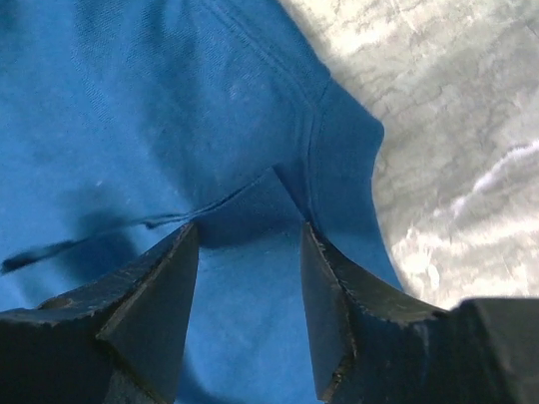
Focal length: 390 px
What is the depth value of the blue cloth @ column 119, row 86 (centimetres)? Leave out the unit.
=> 14.3
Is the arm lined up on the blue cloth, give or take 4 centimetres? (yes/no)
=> no
